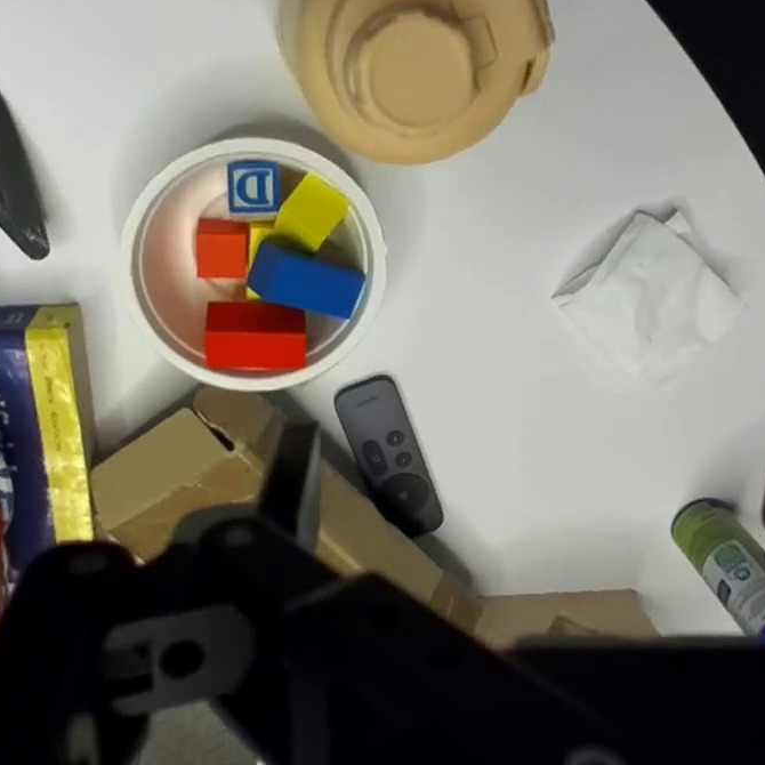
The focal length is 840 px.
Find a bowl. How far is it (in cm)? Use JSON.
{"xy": [169, 287], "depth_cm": 52.1}
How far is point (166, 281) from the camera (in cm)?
51.9
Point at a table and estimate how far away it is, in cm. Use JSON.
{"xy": [537, 467], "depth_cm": 65.8}
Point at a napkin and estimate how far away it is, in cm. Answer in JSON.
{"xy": [650, 300], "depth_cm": 57.8}
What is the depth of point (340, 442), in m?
0.62
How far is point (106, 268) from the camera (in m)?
0.55
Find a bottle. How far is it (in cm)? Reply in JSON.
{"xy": [421, 67], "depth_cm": 26.9}
